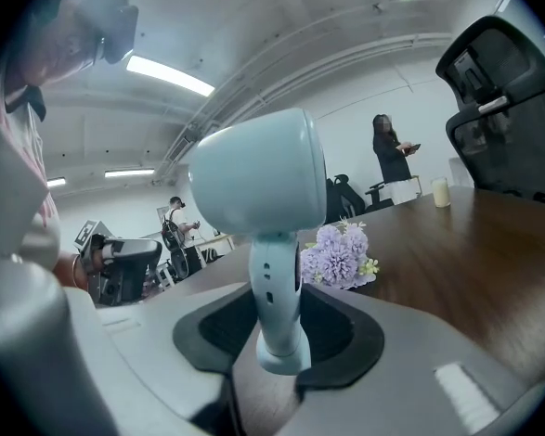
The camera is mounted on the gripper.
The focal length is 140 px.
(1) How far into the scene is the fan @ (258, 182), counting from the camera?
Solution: ~7.1cm
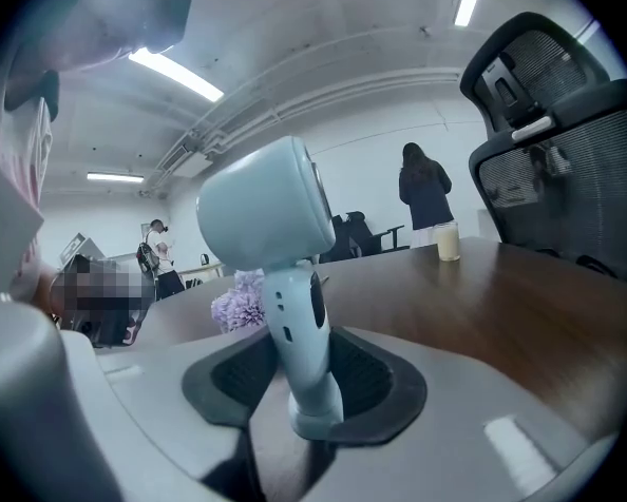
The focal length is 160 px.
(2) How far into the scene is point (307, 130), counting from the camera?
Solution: ~229.3cm
